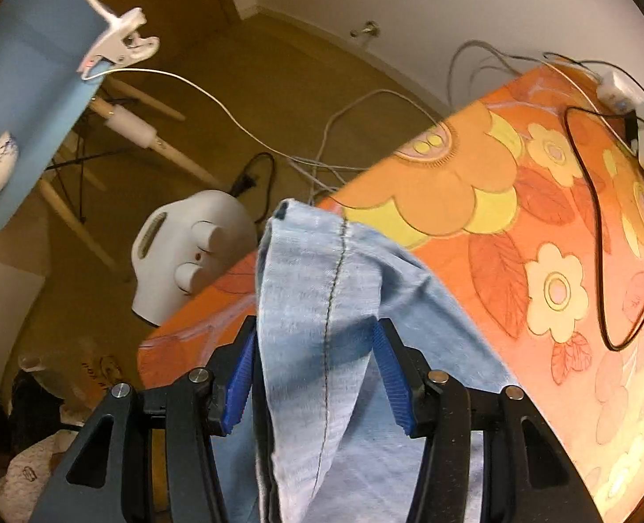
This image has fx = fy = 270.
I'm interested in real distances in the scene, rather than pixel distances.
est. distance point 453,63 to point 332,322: 667 millimetres
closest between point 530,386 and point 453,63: point 530,386
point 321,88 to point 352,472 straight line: 865 millimetres
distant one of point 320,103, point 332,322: point 320,103
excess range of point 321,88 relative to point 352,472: 570 millimetres
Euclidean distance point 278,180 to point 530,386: 666 millimetres
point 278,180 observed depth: 670 millimetres
